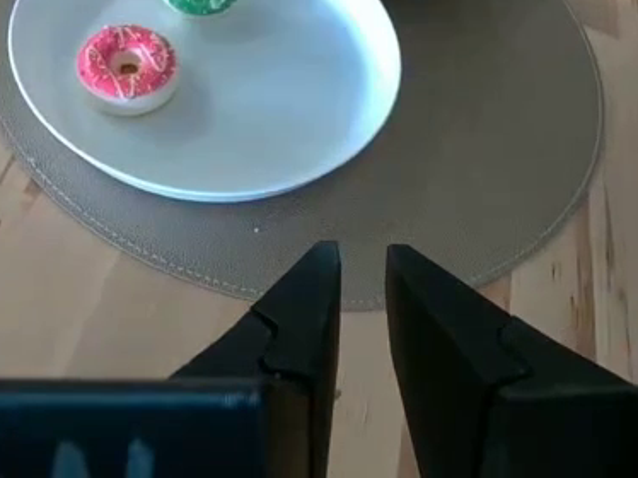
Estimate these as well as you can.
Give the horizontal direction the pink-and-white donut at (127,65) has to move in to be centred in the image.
right
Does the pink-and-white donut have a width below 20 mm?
no
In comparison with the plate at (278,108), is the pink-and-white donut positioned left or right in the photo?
left
